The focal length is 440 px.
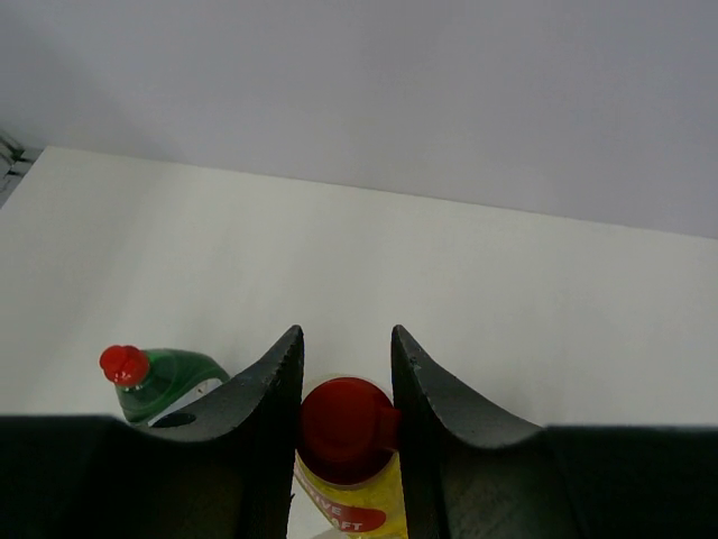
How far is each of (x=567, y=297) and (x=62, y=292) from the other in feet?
2.169

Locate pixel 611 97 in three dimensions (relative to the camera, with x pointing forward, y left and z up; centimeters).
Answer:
(40.5, -23.6, 16.4)

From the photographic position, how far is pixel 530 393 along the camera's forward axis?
475mm

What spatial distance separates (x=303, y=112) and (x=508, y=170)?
0.255m

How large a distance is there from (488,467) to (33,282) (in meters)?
0.736

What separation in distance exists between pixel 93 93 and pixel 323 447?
2.150ft

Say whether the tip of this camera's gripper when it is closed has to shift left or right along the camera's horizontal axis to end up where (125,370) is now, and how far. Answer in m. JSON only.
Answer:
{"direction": "left", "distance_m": 0.172}

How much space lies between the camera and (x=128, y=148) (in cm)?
68.8

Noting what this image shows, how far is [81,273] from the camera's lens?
609 millimetres

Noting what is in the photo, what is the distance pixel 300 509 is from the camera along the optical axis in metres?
0.445

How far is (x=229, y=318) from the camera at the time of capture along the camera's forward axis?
55.4 centimetres

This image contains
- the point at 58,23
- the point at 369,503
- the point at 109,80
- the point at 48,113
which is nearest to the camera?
the point at 369,503

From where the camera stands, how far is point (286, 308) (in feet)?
1.814

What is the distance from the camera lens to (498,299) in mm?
530

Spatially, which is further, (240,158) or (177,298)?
(240,158)

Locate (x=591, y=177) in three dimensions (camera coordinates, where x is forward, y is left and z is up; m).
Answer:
(0.499, -0.266, 0.109)

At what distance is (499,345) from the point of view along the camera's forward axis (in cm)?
50.4

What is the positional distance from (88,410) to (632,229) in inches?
27.77

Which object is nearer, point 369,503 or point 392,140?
point 369,503

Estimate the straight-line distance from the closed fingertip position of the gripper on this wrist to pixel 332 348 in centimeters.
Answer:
38.1

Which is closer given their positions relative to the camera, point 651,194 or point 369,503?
point 369,503

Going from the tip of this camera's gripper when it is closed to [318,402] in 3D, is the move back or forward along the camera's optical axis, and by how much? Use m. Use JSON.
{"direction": "back", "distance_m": 0.028}

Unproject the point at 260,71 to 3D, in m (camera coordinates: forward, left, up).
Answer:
(0.484, 0.109, 0.223)

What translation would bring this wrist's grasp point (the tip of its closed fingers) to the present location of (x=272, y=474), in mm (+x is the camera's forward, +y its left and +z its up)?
(-61, 14, -20)

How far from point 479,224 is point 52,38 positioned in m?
0.571

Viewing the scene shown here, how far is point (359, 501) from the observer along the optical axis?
5.17 inches

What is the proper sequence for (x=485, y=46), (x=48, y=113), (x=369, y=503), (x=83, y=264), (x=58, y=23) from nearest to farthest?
(x=369, y=503) < (x=485, y=46) < (x=58, y=23) < (x=83, y=264) < (x=48, y=113)
